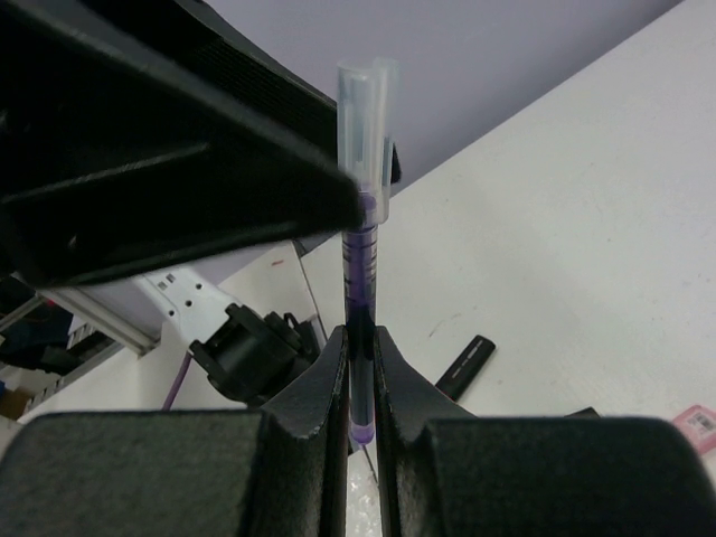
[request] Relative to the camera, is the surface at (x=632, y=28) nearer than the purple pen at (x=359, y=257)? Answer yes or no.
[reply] no
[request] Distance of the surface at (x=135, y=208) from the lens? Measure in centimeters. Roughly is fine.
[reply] 11 centimeters
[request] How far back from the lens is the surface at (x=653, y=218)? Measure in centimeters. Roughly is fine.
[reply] 45 centimeters
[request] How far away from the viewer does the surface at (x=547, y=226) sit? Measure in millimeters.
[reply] 503 millimeters
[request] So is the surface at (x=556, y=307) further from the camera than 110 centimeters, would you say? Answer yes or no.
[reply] no
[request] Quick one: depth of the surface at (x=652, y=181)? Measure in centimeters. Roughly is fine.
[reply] 47 centimeters
